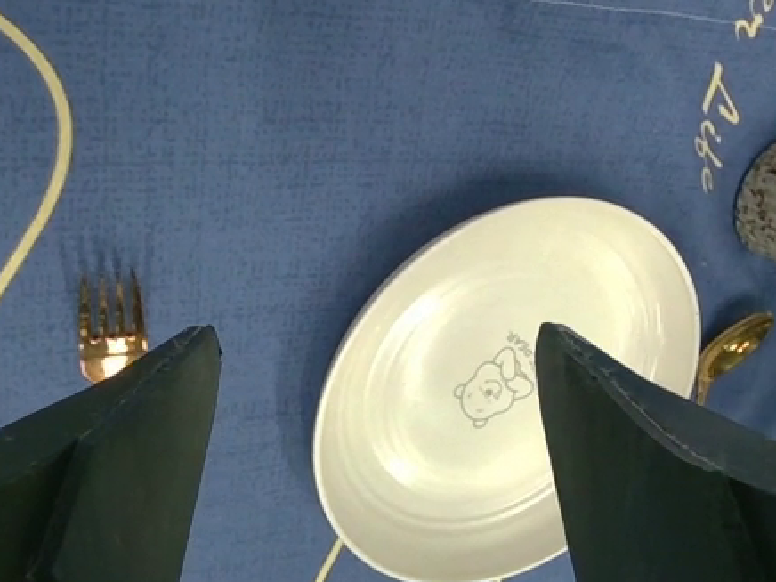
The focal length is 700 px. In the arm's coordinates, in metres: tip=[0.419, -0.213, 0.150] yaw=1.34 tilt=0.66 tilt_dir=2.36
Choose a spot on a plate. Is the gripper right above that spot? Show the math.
Plate: pixel (435, 479)
Going straight down, the gripper lands at: (251, 205)
Gap right in the image ≈ 0.082 m
Gap up in the image ≈ -0.148 m
Image right, in the arm's axes = (cos(yaw), sin(yaw)) = (cos(1.34), sin(1.34)) = (0.229, 0.973)
Image up, in the arm's axes = (-sin(yaw), cos(yaw)) = (-0.973, 0.229)
Move = gap right × image right + gap up × image up = 0.082 × (0.229, 0.973) + (-0.148) × (-0.973, 0.229) = (0.163, 0.046) m
Goal = tip + move = (0.419, -0.213) + (0.163, 0.046) = (0.582, -0.167) m
Distance to move = √(0.163² + 0.046²) = 0.169 m
Lined up (within 0.02 m)? 0.169 ≥ 0.02, so no
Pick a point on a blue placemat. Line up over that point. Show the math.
Blue placemat: pixel (241, 97)
Going straight down, the gripper lands at: (251, 205)
Gap right in the image ≈ -0.001 m
Gap up in the image ≈ 0.041 m
Image right, in the arm's axes = (cos(yaw), sin(yaw)) = (cos(1.34), sin(1.34)) = (0.229, 0.973)
Image up, in the arm's axes = (-sin(yaw), cos(yaw)) = (-0.973, 0.229)
Move = gap right × image right + gap up × image up = -0.001 × (0.229, 0.973) + 0.041 × (-0.973, 0.229) = (-0.040, 0.008) m
Goal = tip + move = (0.419, -0.213) + (-0.040, 0.008) = (0.379, -0.205) m
Distance to move = √((-0.040)² + 0.008²) = 0.041 m
Lined up before moving (within 0.02 m)? 0.041 ≥ 0.02, so no
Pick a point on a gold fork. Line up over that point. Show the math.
Gold fork: pixel (114, 342)
Going straight down, the gripper lands at: (251, 205)
Gap right in the image ≈ -0.055 m
Gap up in the image ≈ -0.048 m
Image right, in the arm's axes = (cos(yaw), sin(yaw)) = (cos(1.34), sin(1.34)) = (0.229, 0.973)
Image up, in the arm's axes = (-sin(yaw), cos(yaw)) = (-0.973, 0.229)
Move = gap right × image right + gap up × image up = -0.055 × (0.229, 0.973) + (-0.048) × (-0.973, 0.229) = (0.034, -0.065) m
Goal = tip + move = (0.419, -0.213) + (0.034, -0.065) = (0.453, -0.278) m
Distance to move = √(0.034² + (-0.065)²) = 0.073 m
Lined up before moving (within 0.02 m)? 0.073 ≥ 0.02, so no
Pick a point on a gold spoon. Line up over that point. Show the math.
Gold spoon: pixel (739, 340)
Going straight down, the gripper lands at: (251, 205)
Gap right in the image ≈ 0.260 m
Gap up in the image ≈ -0.100 m
Image right, in the arm's axes = (cos(yaw), sin(yaw)) = (cos(1.34), sin(1.34)) = (0.229, 0.973)
Image up, in the arm's axes = (-sin(yaw), cos(yaw)) = (-0.973, 0.229)
Move = gap right × image right + gap up × image up = 0.260 × (0.229, 0.973) + (-0.100) × (-0.973, 0.229) = (0.157, 0.230) m
Goal = tip + move = (0.419, -0.213) + (0.157, 0.230) = (0.576, 0.017) m
Distance to move = √(0.157² + 0.230²) = 0.278 m
Lined up before moving (within 0.02 m)? 0.278 ≥ 0.02, so no
